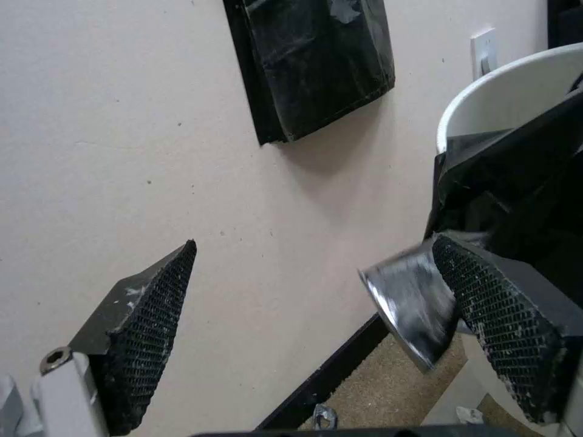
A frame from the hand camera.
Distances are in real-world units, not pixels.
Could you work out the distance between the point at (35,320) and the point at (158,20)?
33.2 centimeters

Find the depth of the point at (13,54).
32.7 centimeters

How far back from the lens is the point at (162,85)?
40.4 centimeters

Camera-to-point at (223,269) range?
48.0 centimeters

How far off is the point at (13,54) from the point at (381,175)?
58.6 centimeters

